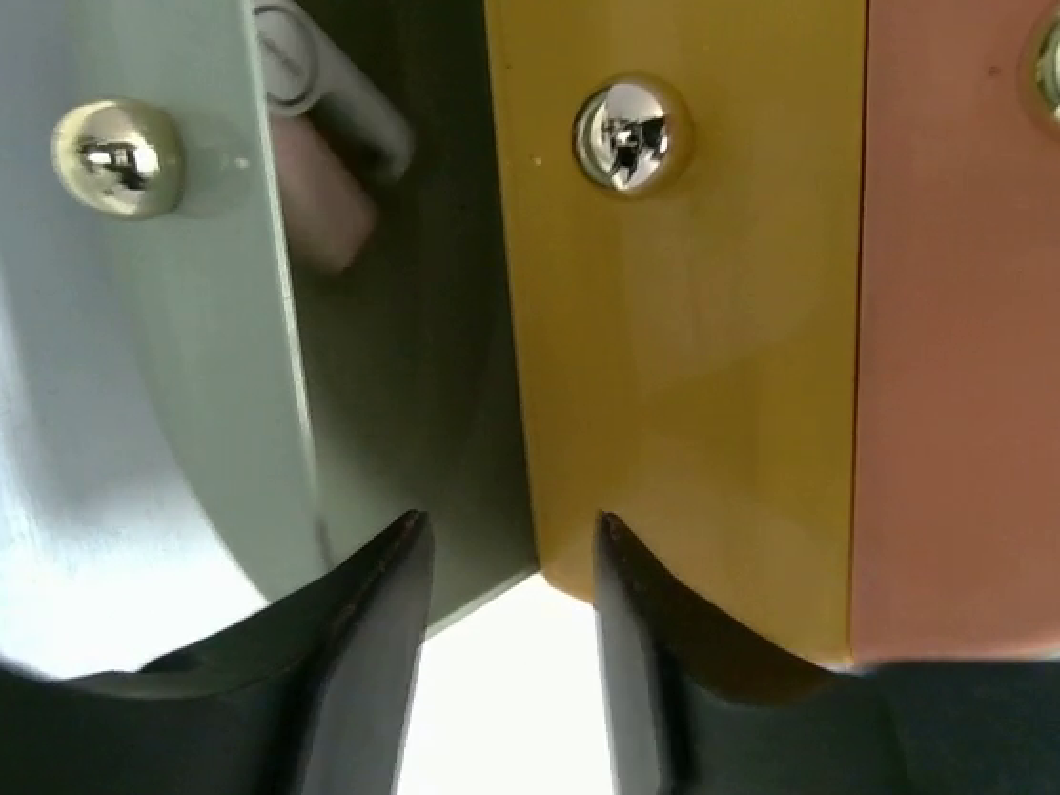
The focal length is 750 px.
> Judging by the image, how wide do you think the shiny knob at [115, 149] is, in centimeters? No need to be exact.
2 cm
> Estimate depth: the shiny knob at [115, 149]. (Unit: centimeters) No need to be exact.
14 cm
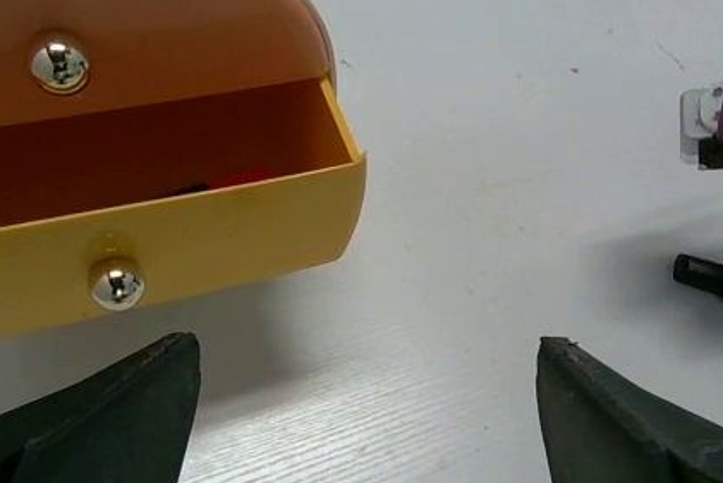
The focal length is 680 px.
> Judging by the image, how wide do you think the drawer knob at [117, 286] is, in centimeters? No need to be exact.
2 cm
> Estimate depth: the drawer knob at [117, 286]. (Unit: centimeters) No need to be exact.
27 cm
